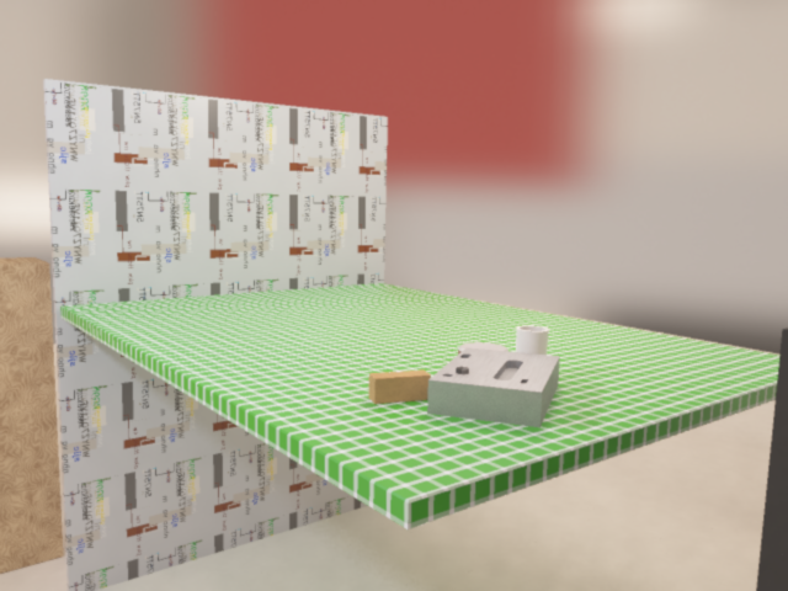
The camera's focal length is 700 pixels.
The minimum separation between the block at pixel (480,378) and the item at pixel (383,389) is 0.5 in.
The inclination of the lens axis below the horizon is 8 deg.
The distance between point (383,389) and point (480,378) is 5.3 in.
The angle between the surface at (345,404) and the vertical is 90 deg.
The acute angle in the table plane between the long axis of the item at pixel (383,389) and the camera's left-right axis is 19 deg.
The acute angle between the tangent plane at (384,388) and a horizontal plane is 90 deg.
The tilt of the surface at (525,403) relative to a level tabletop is 90 deg.
